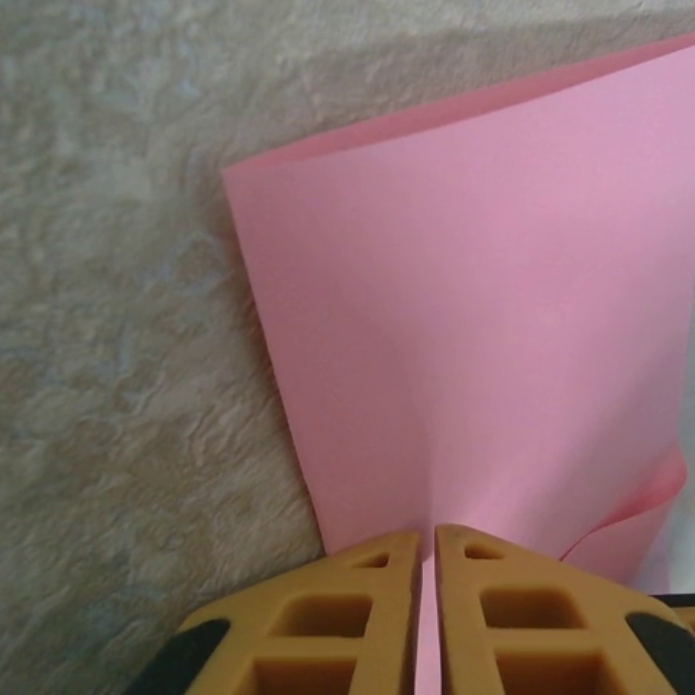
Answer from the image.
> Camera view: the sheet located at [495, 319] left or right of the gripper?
Looks like right.
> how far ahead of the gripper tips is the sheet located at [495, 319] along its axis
10 mm forward.
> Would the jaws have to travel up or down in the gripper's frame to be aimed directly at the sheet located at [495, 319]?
Move up.
